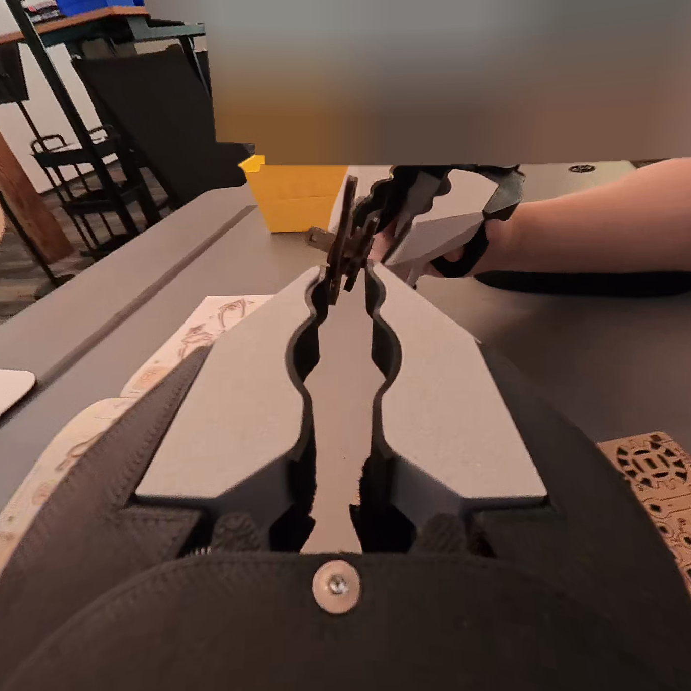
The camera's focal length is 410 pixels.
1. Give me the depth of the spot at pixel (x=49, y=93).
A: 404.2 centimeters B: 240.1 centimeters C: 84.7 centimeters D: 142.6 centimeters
A
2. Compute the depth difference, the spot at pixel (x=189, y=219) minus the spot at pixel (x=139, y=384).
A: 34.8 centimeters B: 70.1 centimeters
A
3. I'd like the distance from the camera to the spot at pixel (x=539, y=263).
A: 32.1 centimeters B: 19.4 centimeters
A
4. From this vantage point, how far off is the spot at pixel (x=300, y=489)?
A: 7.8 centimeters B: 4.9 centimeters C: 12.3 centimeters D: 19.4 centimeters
A
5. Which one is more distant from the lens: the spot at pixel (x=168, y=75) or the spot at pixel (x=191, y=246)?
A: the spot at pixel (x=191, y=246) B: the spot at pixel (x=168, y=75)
B
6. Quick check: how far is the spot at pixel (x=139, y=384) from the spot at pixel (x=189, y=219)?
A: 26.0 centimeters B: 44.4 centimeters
B
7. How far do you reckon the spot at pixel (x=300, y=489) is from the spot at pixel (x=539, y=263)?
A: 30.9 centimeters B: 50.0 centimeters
A
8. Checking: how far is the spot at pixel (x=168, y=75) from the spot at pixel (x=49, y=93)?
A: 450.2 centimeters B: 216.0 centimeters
A
